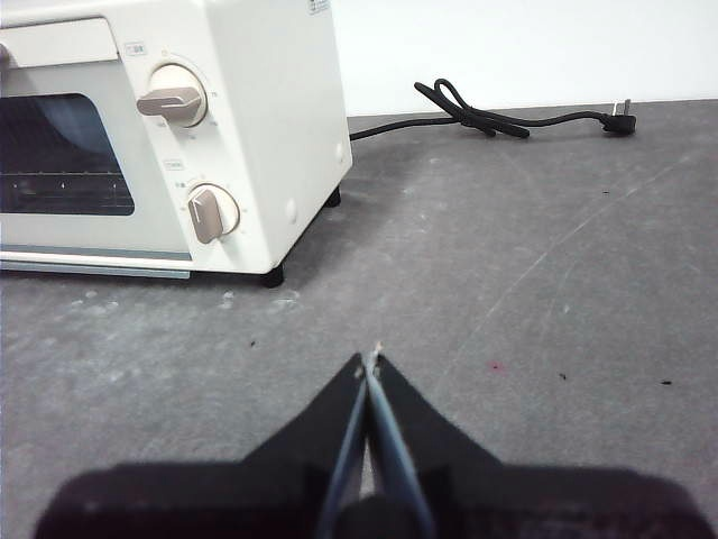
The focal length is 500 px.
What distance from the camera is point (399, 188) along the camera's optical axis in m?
0.54

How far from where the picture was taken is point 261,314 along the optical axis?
1.205 feet

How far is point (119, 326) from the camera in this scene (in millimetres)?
375

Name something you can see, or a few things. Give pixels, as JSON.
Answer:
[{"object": "cord", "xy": [494, 118]}]

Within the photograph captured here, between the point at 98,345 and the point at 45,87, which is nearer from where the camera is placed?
the point at 45,87

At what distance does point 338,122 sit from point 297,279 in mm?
161

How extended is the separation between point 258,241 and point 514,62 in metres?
0.51

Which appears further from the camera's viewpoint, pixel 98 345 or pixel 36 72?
pixel 98 345

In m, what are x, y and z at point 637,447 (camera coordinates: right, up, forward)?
(0.129, -0.086, 0.243)

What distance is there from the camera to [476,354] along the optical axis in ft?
1.01

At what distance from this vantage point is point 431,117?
729mm

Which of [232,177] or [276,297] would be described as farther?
[276,297]

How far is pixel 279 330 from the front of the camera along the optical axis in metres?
0.35

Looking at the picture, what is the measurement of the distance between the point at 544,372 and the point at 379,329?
0.350 feet

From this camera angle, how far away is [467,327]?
331mm

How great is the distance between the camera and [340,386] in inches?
4.18

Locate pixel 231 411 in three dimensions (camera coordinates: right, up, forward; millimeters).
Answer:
(-78, -83, 291)

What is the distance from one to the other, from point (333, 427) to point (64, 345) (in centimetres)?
34.6
